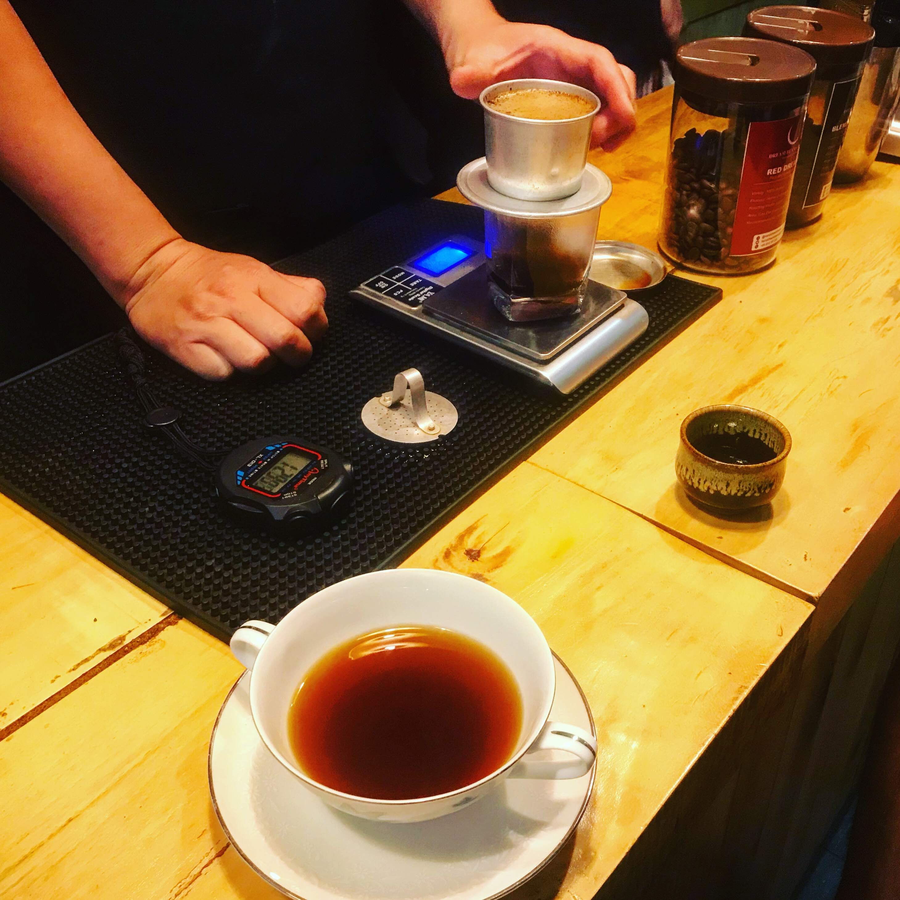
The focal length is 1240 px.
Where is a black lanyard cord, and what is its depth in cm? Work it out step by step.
Position in the image: (159, 410)
Endpoints: (116, 335), (210, 470)
Size in the image = √((210 − 116)² + (470 − 335)²) = 165 px
True size ≈ 9.0 cm
Depth = focal length × true size / size in the image = 1240 × 9.0 / 165 = 67.6 cm
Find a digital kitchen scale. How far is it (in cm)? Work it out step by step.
Position in the image: (490, 335)
Endpoints: (369, 278), (623, 348)
Size in the image = √((623 − 369)² + (348 − 278)²) = 263 px
True size ≈ 15.7 cm
Depth = focal length × true size / size in the image = 1240 × 15.7 / 263 = 74.0 cm
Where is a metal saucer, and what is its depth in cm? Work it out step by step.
Position in the image: (532, 207)
Endpoints: (460, 191), (608, 198)
Size in the image = √((608 − 460)² + (198 − 191)²) = 148 px
True size ≈ 8.2 cm
Depth = focal length × true size / size in the image = 1240 × 8.2 / 148 = 68.7 cm
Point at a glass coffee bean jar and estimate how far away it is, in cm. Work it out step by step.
Position in the image: (732, 151)
Endpoints: (711, 272), (751, 38)
Size in the image = √((751 − 711)² + (272 − 38)²) = 237 px
True size ≈ 14.9 cm
Depth = focal length × true size / size in the image = 1240 × 14.9 / 237 = 78.0 cm
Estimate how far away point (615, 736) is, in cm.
53.7
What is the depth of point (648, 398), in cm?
70.6
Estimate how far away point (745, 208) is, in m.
0.785
